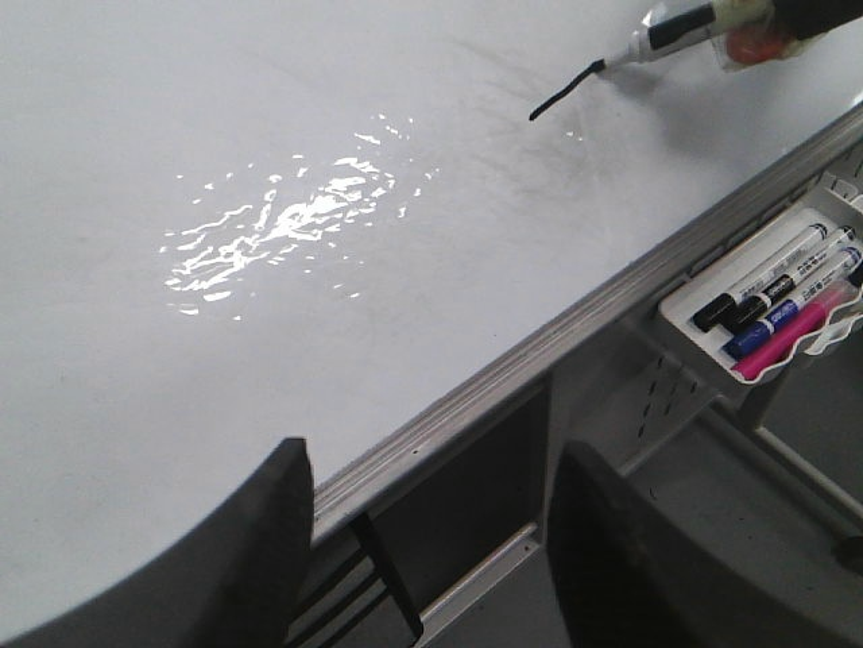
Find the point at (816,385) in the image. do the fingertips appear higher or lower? Lower
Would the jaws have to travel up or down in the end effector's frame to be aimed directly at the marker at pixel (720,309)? Down
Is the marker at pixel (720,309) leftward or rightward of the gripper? Right
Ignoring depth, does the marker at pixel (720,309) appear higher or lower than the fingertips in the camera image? Higher
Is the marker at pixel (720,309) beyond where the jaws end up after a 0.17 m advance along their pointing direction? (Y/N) Y
